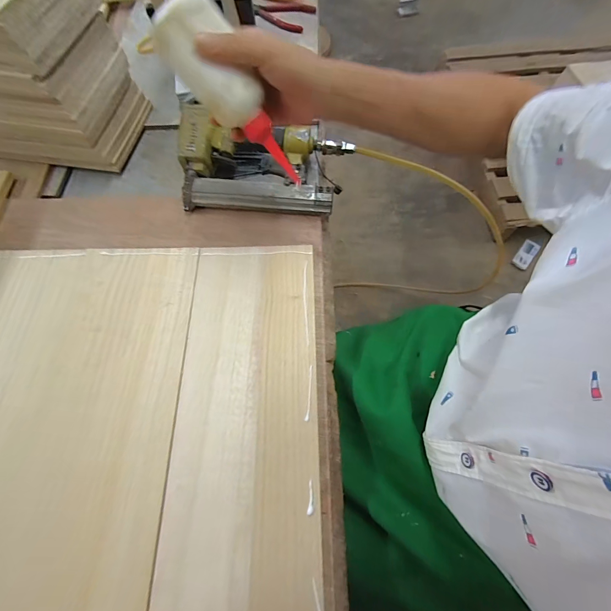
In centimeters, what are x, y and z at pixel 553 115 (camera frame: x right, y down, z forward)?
(20.3, -15.5, 24.6)

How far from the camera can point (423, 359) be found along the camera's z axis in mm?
394

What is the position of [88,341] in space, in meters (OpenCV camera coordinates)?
(-0.256, 0.042, 0.369)

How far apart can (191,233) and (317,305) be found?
0.21 metres

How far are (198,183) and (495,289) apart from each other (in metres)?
1.07

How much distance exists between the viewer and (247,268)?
405 mm

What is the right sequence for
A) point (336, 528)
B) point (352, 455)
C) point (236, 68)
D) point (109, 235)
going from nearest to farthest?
point (236, 68) < point (336, 528) < point (352, 455) < point (109, 235)

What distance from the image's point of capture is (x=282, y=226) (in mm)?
432

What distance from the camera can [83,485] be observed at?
12.67 inches

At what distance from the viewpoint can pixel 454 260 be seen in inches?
45.85

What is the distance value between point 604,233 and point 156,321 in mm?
420

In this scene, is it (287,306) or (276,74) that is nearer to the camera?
(276,74)

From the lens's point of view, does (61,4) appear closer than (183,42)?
No

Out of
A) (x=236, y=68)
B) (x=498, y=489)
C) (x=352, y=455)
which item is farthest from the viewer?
(x=352, y=455)

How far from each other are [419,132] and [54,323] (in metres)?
0.47

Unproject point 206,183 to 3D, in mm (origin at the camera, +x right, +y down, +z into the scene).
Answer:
(-142, -174, 433)

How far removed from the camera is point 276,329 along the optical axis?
0.37m

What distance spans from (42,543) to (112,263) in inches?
11.67

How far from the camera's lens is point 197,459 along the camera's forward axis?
0.32 meters

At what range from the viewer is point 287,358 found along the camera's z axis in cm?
36.2

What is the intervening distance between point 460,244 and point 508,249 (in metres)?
0.17

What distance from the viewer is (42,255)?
41.2cm
